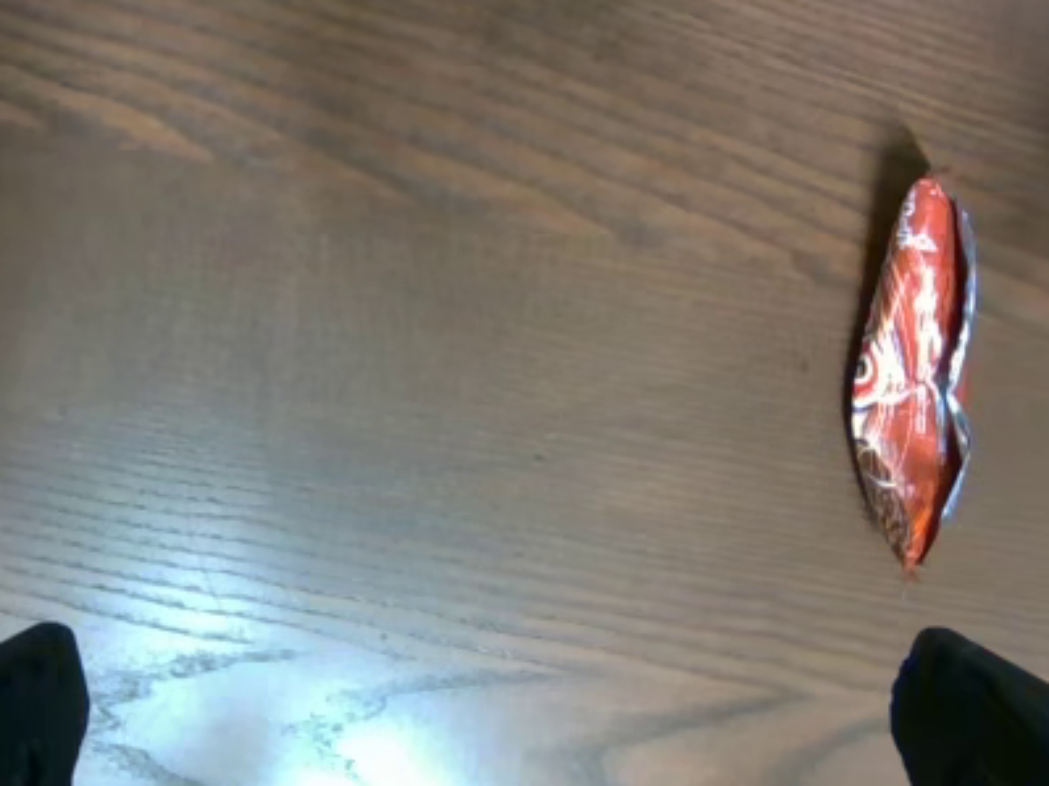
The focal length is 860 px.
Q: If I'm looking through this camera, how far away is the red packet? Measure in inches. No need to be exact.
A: 14 in
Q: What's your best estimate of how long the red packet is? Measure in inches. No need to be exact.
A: 7 in
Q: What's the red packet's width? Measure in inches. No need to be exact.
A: 2 in
